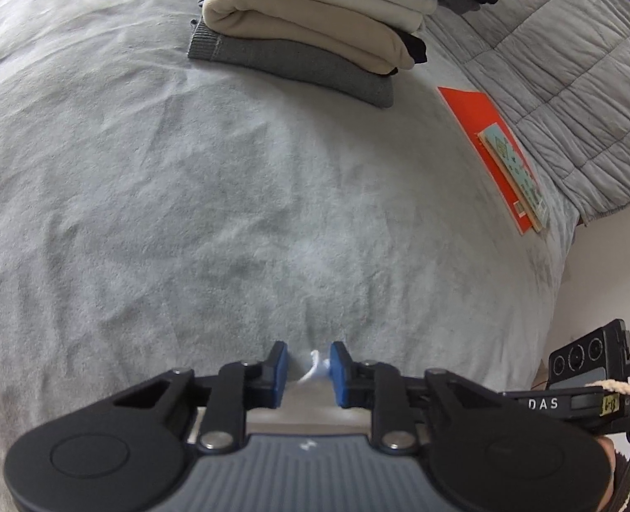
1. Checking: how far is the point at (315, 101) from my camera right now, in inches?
~10 inches
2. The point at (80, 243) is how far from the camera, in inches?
~5 inches
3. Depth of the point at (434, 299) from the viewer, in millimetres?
~228 millimetres
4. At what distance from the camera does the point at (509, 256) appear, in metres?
~0.31 metres
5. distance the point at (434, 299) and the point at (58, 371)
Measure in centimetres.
~25 centimetres
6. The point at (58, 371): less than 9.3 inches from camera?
yes
